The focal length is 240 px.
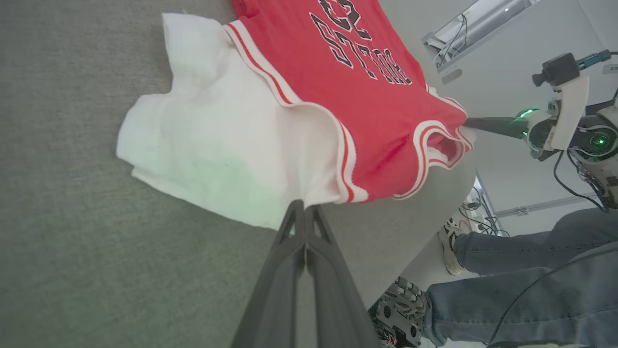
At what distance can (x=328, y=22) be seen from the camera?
27.4 cm

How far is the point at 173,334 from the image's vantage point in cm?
12.6

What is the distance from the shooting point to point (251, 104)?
164mm

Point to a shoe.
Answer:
(449, 246)

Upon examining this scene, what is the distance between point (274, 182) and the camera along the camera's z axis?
14.5 cm

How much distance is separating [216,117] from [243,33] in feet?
0.296

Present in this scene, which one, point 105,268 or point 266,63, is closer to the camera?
point 105,268

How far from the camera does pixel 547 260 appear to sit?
682 mm

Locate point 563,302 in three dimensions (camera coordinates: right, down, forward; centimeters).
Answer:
(57.0, 30.0, 49.0)

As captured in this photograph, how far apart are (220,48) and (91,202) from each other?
0.420ft

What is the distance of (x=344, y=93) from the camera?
22.3 cm

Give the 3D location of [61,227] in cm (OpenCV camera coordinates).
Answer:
(-11.7, 2.9, 10.8)

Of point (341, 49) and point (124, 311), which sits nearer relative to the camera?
point (124, 311)

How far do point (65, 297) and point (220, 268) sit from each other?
0.073 metres

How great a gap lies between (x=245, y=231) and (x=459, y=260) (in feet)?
3.737

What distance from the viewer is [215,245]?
0.147 metres

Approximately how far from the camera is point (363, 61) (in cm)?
27.8

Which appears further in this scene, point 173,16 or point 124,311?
point 173,16
